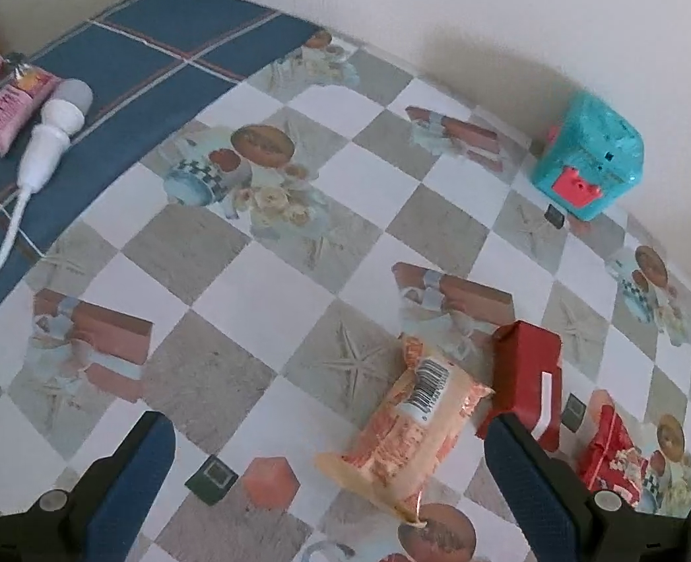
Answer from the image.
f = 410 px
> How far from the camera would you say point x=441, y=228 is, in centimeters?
Point x=441, y=228 sits about 29.7 centimetres away.
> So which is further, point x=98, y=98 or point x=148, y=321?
It would be point x=98, y=98.
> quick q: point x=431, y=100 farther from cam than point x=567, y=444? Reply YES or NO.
YES
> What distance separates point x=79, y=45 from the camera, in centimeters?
Looks like 33.7 centimetres.
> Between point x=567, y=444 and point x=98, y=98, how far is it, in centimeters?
Around 48.5 centimetres, point to point.
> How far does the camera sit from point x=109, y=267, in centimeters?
About 23.4 centimetres.
